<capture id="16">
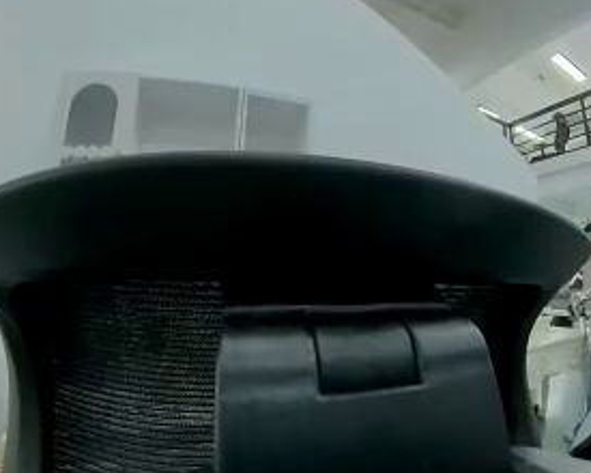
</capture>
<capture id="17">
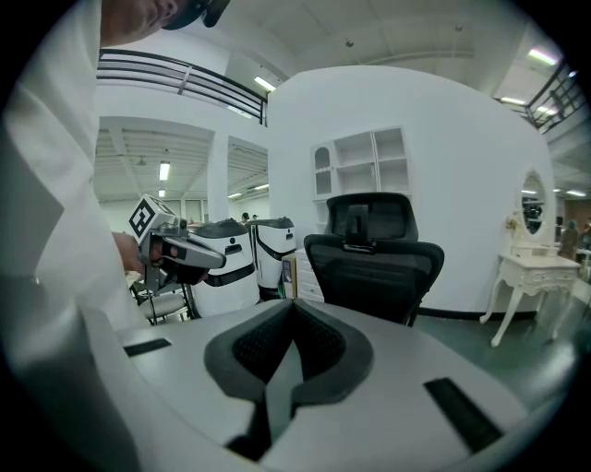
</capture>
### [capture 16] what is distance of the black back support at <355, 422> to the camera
About 7 centimeters

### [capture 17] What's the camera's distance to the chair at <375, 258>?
About 41 centimeters

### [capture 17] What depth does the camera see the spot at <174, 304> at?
About 86 centimeters

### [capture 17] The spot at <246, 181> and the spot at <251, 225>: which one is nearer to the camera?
The spot at <251, 225>

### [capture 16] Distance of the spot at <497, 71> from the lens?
About 481 centimeters

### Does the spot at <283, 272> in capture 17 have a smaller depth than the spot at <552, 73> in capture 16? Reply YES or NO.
YES

